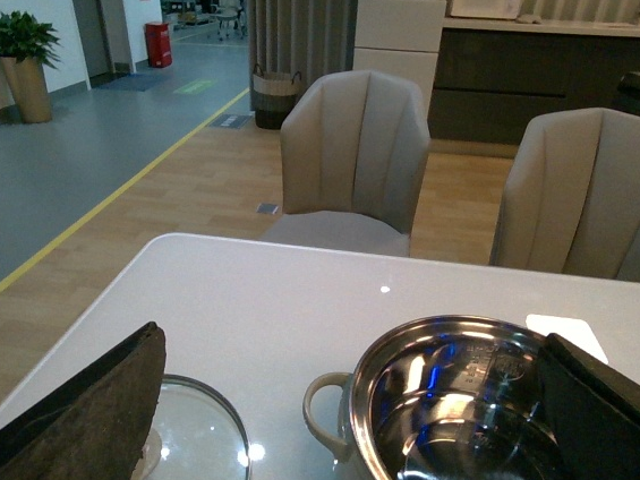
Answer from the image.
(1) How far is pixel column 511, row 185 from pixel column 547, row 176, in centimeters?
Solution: 10 cm.
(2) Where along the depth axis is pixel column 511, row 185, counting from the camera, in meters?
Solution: 1.10 m.
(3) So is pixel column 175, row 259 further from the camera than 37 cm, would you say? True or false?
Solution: True.
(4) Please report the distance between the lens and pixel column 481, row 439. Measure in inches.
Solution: 17 in.
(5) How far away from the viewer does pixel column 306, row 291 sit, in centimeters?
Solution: 72 cm.
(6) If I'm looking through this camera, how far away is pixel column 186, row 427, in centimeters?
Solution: 48 cm.
